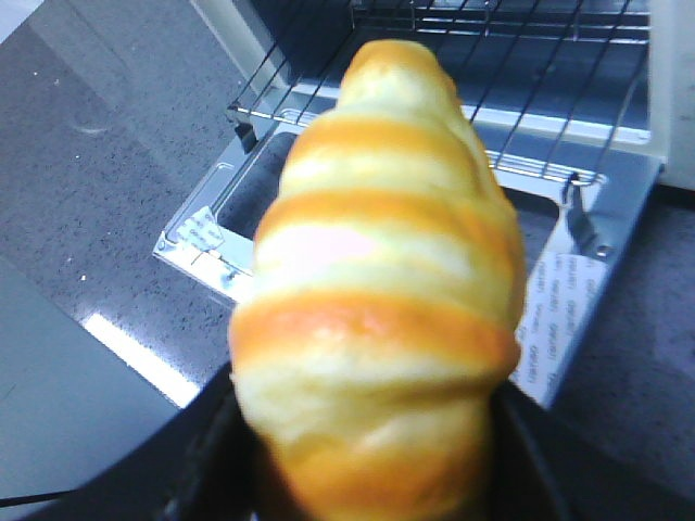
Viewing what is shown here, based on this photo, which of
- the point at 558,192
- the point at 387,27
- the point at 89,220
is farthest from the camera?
the point at 89,220

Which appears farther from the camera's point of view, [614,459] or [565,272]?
[565,272]

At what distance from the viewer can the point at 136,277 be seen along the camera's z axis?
1.438ft

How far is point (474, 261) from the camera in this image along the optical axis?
94 mm

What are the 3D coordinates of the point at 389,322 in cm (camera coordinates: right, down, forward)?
(0.7, 1.2, 8.5)

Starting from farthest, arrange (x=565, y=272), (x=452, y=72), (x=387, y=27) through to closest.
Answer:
(x=387, y=27) → (x=452, y=72) → (x=565, y=272)

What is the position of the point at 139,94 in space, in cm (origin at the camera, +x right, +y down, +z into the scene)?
(-23.0, -17.2, 60.4)

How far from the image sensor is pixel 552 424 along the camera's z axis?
0.272ft

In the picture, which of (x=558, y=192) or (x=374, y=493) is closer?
(x=374, y=493)

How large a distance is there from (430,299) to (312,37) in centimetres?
37.7

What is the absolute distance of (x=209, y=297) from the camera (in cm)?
39.3

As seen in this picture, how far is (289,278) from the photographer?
0.308 feet

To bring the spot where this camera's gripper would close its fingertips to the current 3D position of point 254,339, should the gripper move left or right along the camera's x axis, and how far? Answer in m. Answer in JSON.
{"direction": "left", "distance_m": 0.019}

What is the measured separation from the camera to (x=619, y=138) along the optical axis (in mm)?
278

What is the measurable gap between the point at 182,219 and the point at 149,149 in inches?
7.09

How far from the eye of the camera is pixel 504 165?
30.0cm

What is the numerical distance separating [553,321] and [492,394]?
6.54 inches

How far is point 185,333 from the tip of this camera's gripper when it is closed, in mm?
293

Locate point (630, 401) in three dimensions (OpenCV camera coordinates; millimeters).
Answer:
(132, 70, 248)

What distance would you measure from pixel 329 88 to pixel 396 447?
352mm

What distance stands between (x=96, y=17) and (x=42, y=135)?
243 mm

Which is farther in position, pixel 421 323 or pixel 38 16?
pixel 38 16

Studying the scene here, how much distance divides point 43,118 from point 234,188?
0.42 m

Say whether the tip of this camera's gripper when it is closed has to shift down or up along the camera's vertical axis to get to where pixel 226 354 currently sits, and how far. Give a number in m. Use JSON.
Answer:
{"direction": "down", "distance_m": 0.039}

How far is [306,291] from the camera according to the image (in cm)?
9.1

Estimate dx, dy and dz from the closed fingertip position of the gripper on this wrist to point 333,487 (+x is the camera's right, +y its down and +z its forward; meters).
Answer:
(-0.005, 0.006, -0.031)

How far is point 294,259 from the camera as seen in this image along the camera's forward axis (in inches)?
3.73
